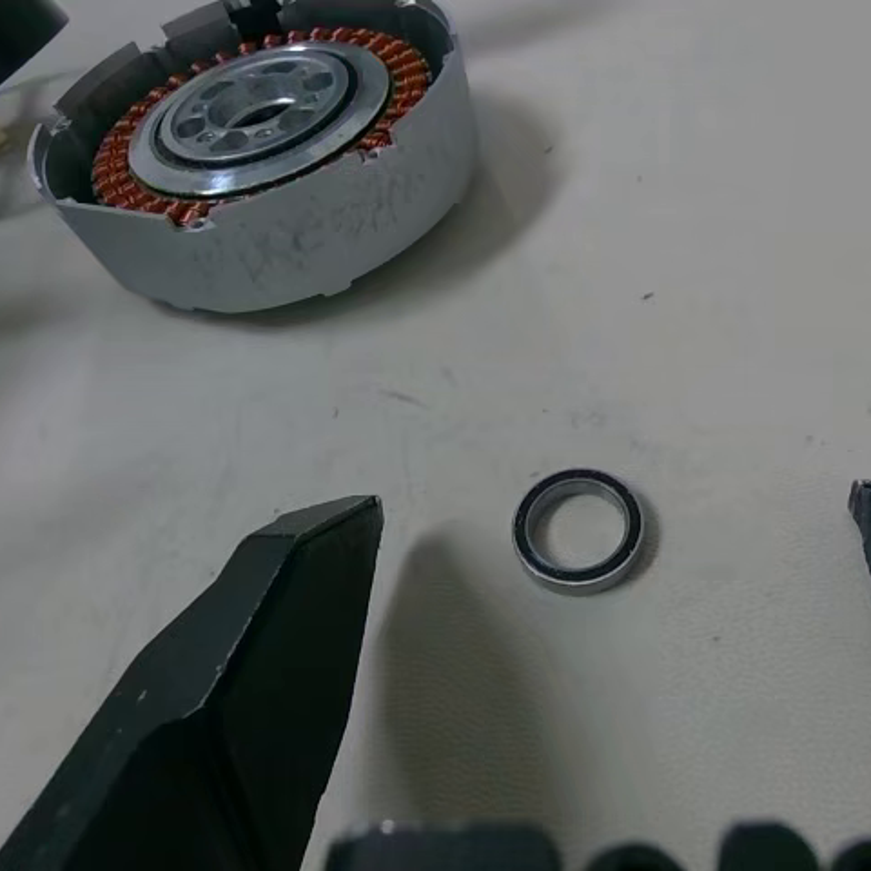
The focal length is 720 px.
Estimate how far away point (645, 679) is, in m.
0.100
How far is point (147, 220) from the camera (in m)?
0.135
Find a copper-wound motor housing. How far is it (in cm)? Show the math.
Pixel: (238, 173)
Edges: (42, 195), (471, 109)
Size in pixels = √((471 − 42)² + (195 − 109)²) = 438 px
True size ≈ 9.2 cm
Distance from the camera = focal length × true size / size in pixels = 720 × 9.2 / 438 = 15.1 cm
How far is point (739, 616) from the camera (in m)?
0.103
